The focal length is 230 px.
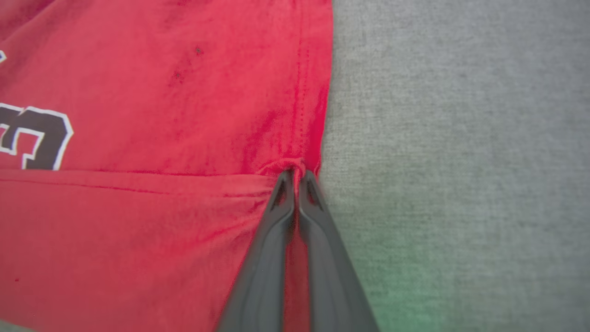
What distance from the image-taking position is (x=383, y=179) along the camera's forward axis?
0.095 meters

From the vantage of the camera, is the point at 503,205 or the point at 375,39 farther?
the point at 375,39

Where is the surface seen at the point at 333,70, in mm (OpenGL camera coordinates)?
(20, 47, -113)

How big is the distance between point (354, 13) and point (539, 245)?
0.138m

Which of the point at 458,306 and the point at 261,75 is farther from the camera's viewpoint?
the point at 261,75

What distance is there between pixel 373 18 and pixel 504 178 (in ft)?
0.332

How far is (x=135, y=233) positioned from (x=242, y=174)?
5.6cm

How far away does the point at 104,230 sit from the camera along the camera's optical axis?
0.102 meters

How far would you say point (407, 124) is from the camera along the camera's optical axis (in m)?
0.101

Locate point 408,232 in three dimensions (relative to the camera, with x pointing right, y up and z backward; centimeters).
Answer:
(4.6, -2.8, -9.0)

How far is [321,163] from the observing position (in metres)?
0.100

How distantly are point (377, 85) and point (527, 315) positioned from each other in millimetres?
111

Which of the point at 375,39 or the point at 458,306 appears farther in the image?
the point at 375,39

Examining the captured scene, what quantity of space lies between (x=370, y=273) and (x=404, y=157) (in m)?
0.050

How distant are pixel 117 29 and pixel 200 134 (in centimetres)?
10.1

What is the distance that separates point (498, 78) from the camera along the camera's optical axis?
0.103 meters

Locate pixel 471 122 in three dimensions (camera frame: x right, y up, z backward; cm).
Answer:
(7.9, 1.8, -9.8)

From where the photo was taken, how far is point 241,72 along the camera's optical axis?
0.381 feet

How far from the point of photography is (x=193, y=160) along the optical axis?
0.105 metres

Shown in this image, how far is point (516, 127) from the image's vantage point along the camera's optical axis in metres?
0.095

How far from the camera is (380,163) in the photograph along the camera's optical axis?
0.097m
